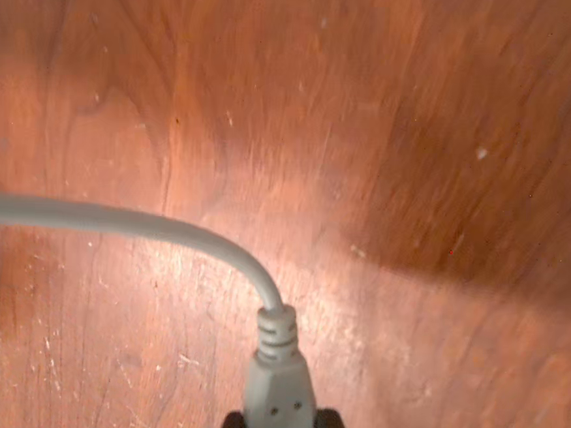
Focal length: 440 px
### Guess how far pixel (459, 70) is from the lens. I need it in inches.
Around 4 inches.

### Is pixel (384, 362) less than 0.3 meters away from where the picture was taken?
Yes.

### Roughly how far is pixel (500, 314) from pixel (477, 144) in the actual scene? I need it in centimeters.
Around 4 centimeters.

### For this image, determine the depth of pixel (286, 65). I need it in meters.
Around 0.12 meters.

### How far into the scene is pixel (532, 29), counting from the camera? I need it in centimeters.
Around 9 centimeters.

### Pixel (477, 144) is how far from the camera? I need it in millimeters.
Around 106 millimeters.

